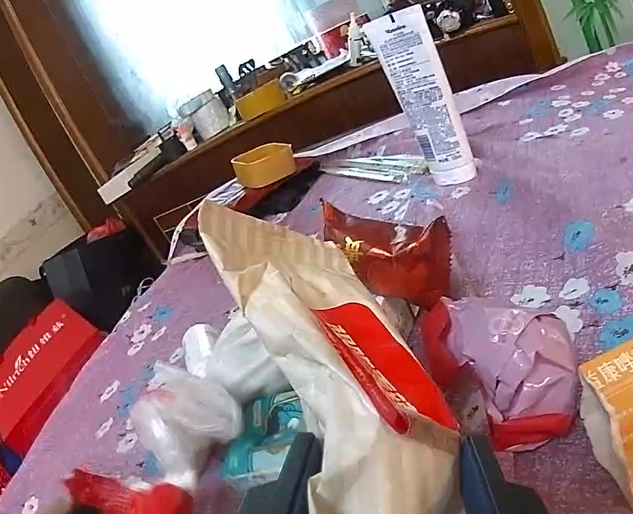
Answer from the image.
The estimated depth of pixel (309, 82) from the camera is 94 centimetres.
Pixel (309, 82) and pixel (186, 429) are 86 centimetres apart.
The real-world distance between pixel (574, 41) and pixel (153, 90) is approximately 119 centimetres.
